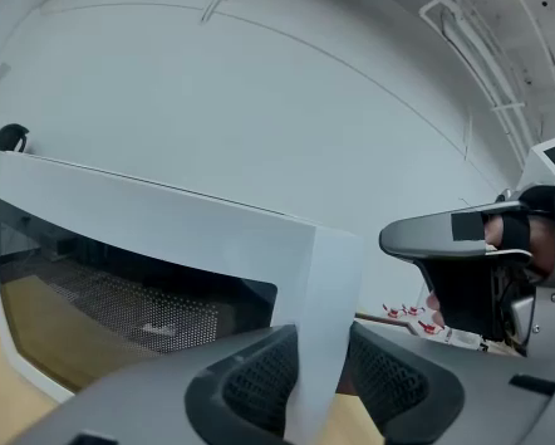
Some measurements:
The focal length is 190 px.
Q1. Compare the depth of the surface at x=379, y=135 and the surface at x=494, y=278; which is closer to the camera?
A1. the surface at x=494, y=278

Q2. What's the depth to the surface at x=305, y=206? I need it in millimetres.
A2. 1193 mm

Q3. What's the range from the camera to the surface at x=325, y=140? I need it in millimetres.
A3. 1181 mm

